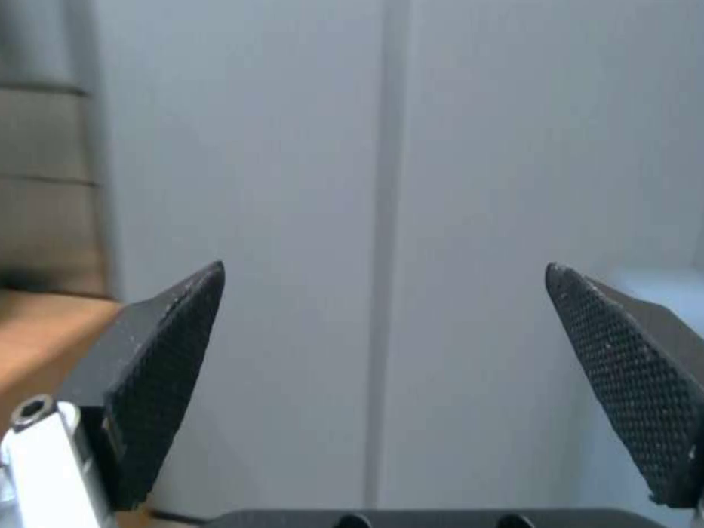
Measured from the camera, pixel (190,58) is 64.8 cm away.
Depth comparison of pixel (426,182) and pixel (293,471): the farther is pixel (293,471).
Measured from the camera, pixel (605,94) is 51.9 cm away.
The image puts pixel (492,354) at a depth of 64.8 cm.
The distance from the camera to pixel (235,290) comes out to 73.4 cm.
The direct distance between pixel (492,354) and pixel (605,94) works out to 34.7 cm.
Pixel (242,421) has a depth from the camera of 80.2 cm.
